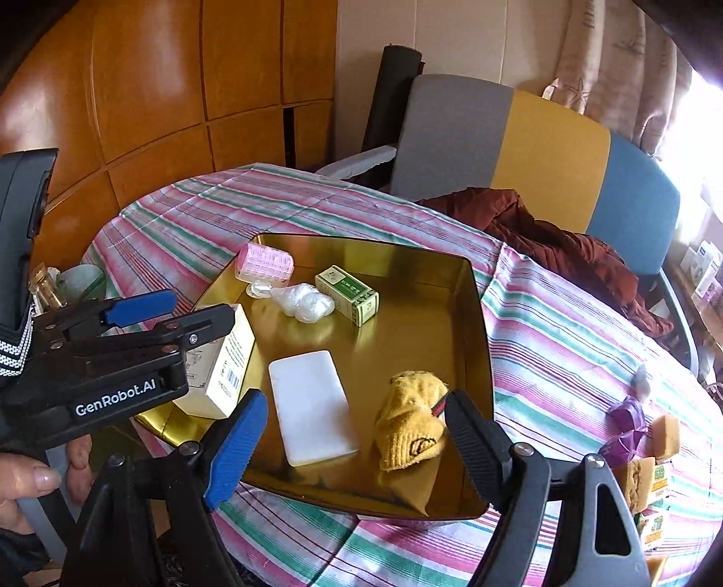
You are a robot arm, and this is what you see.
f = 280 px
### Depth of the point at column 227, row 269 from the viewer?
It's roughly 0.292 meters from the lens.

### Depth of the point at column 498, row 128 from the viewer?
It's roughly 0.688 meters from the lens.

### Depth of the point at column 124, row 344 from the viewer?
It's roughly 0.086 meters from the lens.

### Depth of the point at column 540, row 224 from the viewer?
It's roughly 0.500 meters from the lens.

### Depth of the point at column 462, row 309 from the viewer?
It's roughly 0.307 meters from the lens.

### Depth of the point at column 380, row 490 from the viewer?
It's roughly 0.189 meters from the lens.

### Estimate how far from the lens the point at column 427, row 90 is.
Depth: 0.751 meters.

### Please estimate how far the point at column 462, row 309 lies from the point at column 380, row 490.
The distance is about 0.215 meters.

